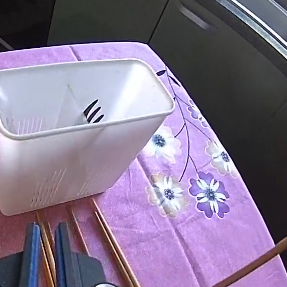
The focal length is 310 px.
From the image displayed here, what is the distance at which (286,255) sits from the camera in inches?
37.42

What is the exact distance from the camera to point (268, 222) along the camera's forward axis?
37.47 inches

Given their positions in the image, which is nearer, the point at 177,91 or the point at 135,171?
the point at 135,171

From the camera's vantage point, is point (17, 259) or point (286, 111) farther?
point (286, 111)

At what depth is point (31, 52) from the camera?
1.498ft

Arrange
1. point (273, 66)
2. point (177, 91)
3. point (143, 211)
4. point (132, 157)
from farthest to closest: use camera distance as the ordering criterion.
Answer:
point (273, 66), point (177, 91), point (143, 211), point (132, 157)

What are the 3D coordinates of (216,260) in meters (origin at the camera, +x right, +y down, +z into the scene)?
(0.105, 0.150, 0.383)

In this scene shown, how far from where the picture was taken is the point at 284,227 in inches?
36.09

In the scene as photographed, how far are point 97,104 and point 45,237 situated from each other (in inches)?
5.93

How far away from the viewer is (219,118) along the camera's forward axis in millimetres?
904

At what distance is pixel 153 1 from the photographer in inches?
32.45

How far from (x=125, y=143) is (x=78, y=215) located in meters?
0.126

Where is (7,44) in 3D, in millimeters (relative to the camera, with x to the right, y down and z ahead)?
(-654, -512, 1370)

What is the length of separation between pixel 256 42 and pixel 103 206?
0.593 m

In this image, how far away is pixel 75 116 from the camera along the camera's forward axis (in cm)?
28.0

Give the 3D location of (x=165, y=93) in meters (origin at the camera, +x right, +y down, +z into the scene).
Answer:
(0.020, -0.042, 0.265)

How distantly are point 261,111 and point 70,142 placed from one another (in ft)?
2.325

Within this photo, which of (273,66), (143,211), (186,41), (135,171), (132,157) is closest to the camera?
(132,157)

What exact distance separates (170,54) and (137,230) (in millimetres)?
652

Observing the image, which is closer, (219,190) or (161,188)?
(161,188)

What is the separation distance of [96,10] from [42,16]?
306 mm

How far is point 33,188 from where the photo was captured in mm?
257

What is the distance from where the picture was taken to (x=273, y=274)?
0.414 meters
